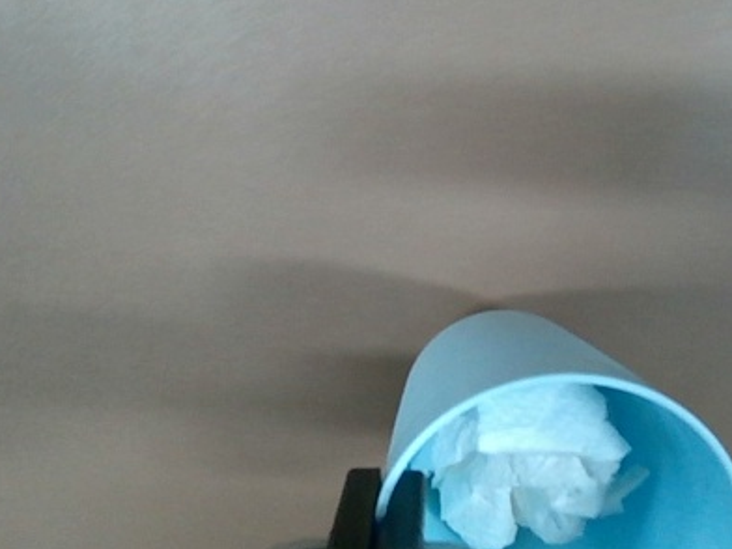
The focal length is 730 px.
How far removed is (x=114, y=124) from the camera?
222 mm

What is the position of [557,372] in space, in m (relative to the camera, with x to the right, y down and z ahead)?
(0.038, 0.019, 0.140)

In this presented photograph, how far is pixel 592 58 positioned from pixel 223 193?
0.386 feet

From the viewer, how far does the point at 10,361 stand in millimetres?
247

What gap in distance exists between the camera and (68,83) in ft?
0.718

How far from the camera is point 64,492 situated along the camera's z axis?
0.261m

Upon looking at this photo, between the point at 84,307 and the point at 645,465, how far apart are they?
0.176m

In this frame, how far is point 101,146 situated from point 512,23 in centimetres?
12.7

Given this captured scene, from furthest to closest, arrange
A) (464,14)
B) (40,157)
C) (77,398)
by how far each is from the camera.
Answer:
(77,398) → (40,157) → (464,14)

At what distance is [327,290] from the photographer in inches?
9.15

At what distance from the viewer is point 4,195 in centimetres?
23.1

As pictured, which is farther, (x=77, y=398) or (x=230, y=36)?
(x=77, y=398)

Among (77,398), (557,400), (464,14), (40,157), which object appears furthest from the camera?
(77,398)

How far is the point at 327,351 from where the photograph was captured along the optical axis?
0.238m

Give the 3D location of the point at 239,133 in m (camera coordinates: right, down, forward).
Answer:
(-0.037, -0.042, 0.220)

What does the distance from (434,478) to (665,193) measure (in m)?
0.111

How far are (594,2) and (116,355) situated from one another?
0.606 ft

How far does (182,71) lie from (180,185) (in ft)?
0.111

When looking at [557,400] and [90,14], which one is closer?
[557,400]

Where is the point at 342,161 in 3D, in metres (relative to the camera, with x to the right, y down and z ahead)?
(-0.007, -0.034, 0.220)

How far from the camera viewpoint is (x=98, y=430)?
253 millimetres

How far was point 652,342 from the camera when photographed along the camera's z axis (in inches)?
9.05

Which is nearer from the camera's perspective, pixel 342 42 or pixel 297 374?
pixel 342 42
